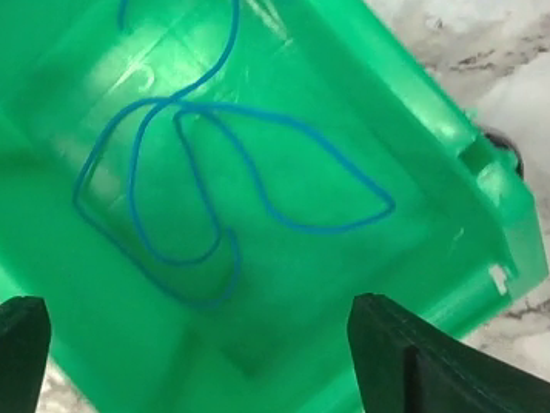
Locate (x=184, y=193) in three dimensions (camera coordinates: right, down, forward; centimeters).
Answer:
(-3.4, -0.5, 22.6)

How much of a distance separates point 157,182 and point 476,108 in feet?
0.39

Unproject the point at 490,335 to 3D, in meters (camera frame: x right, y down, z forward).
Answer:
(0.081, 0.049, 0.235)

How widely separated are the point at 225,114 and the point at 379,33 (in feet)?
0.29

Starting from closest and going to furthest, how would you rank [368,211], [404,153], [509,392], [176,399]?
[509,392] < [176,399] < [404,153] < [368,211]

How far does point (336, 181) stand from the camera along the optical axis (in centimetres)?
22.5

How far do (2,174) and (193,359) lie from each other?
9.1 cm

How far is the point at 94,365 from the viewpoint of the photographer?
0.519ft

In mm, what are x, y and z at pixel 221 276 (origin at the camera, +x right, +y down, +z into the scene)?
(-21, 27, 230)

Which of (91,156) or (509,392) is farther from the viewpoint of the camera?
(91,156)

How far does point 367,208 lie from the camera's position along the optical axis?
22.6cm

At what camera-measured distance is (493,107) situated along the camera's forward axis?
0.734 feet

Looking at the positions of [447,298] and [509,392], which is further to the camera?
[447,298]

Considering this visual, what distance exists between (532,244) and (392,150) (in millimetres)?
65

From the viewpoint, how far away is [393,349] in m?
0.12

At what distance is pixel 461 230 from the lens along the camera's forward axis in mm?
210

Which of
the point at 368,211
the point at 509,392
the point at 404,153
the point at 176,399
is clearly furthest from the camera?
the point at 368,211

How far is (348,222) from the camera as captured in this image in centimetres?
22.7

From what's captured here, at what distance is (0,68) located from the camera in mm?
196

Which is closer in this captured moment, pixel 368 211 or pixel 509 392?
pixel 509 392

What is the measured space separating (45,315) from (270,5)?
133 millimetres

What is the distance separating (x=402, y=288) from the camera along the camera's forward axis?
0.694 ft
